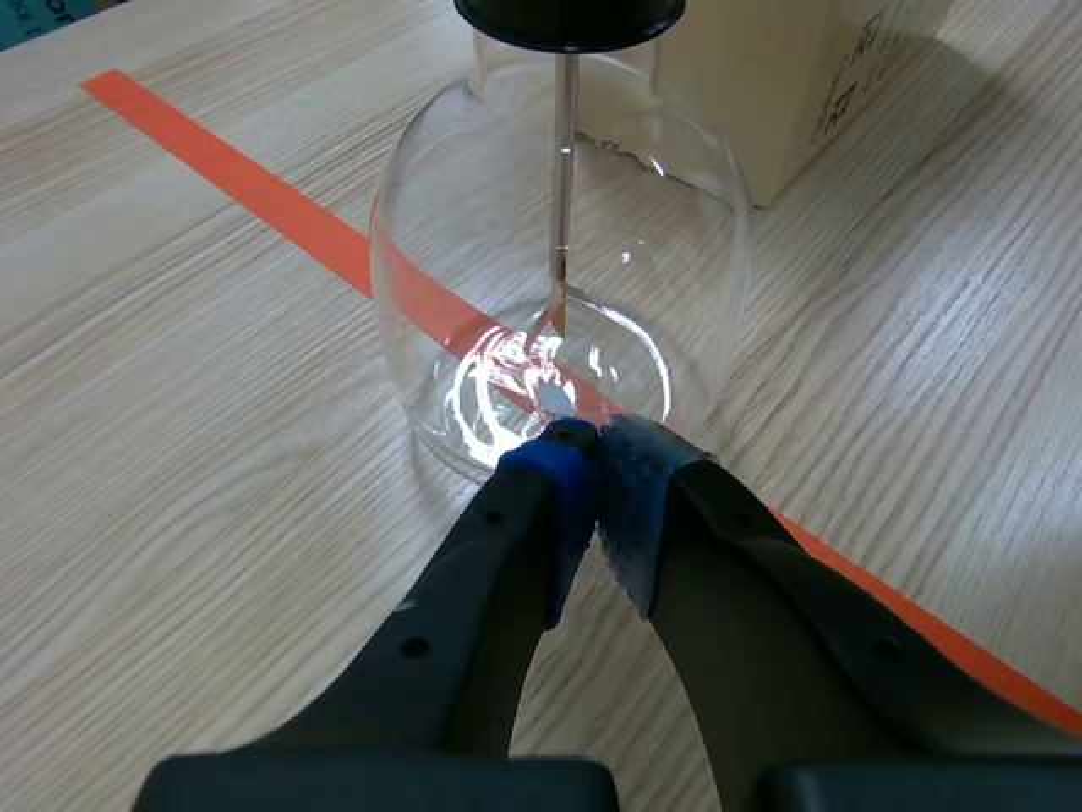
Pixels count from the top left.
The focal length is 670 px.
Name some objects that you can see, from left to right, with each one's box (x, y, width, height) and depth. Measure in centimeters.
- orange tape strip: [81, 71, 1001, 663]; 24.5 cm
- beige cardboard box: [658, 0, 294, 205]; 21.5 cm

